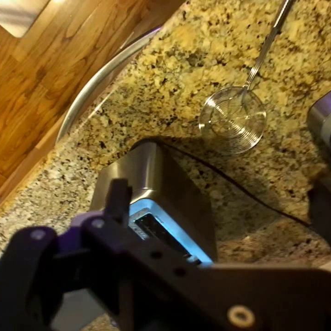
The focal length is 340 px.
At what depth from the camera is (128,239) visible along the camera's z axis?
0.340 ft

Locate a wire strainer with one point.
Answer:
[232,119]

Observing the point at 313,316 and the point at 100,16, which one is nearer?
the point at 313,316

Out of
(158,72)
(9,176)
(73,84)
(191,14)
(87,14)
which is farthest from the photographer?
(9,176)

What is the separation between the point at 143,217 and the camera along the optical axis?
0.660 metres

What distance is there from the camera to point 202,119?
749mm

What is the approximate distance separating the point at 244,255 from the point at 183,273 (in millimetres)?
955

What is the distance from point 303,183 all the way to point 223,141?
236 millimetres

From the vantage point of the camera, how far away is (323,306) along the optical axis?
0.271 ft

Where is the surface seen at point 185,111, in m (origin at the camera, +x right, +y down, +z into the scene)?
(0.044, -0.118, 0.737)

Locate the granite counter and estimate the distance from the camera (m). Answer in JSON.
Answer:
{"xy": [166, 91], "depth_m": 0.713}

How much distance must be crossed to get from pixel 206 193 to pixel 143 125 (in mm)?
246

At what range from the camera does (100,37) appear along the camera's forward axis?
62.44 inches

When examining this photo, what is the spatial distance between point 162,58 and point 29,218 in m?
0.572

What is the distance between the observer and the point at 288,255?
93.2 centimetres

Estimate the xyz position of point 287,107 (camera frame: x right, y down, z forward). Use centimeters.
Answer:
(26.1, -12.6, 72.8)

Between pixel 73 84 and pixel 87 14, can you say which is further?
pixel 73 84

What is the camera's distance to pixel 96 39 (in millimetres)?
1589

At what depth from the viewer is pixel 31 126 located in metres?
1.860
